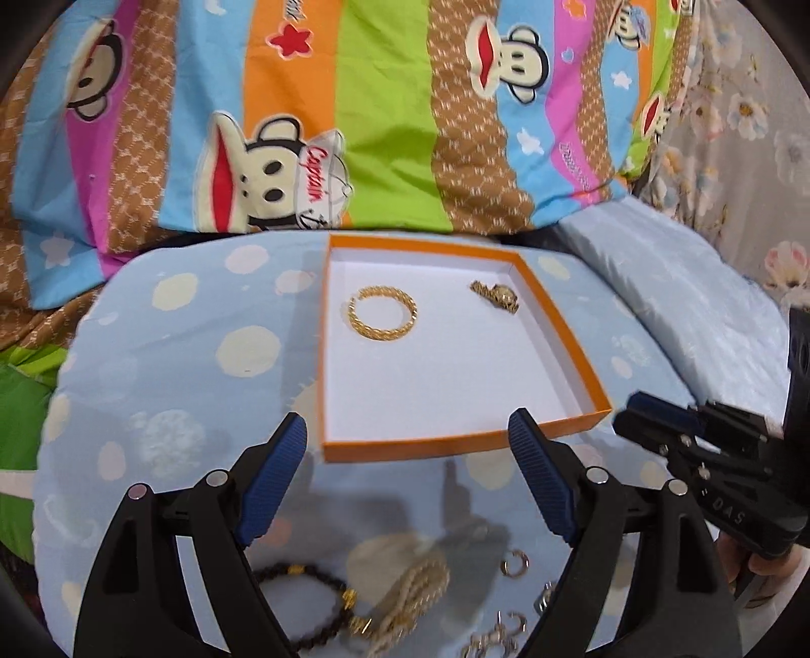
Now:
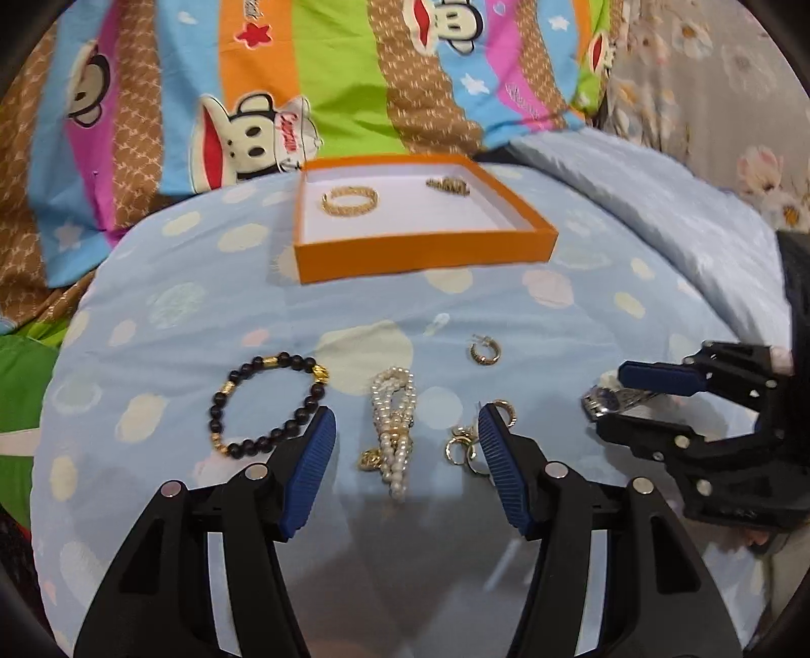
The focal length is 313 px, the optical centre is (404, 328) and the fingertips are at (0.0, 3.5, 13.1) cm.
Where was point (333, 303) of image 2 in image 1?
[363, 497]
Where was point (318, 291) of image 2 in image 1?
[344, 475]
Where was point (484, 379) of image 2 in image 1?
[506, 591]
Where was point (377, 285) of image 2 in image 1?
[413, 475]
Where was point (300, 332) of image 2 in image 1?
[327, 533]
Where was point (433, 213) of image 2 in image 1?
[476, 341]
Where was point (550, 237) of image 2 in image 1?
[604, 414]
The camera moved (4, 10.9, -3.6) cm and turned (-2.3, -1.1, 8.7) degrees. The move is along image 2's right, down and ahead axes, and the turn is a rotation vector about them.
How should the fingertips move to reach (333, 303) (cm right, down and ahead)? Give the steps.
In image 1: (363, 497)
Lens distortion: too large to triangulate
Depth ≈ 20.0 cm
Right of the camera = (x − centre x) × depth ÷ focal length = (333 − 404) × 20.0 ÷ 313 = -4.5 cm
Down from the camera = (y − centre y) × depth ÷ focal length = (303 − 328) × 20.0 ÷ 313 = -1.6 cm
Offset = (right, down, depth) − fingertips = (-4.5, -1.6, 20.0) − (0.0, 3.5, 13.1) = (-4.5, -5.1, 6.9) cm
Would closing now pinch that exact spot? no
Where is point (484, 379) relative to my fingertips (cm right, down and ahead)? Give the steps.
In image 1: (506, 591)
Lens distortion: too large to triangulate
Depth ≈ 16.7 cm
Right of the camera ≈ 4.4 cm
Down from the camera ≈ 2.8 cm
Offset = (right, down, depth) − fingertips = (4.4, 2.8, 16.7) − (0.0, 3.5, 13.1) = (4.4, -0.7, 3.6) cm
Would closing now pinch that exact spot? no
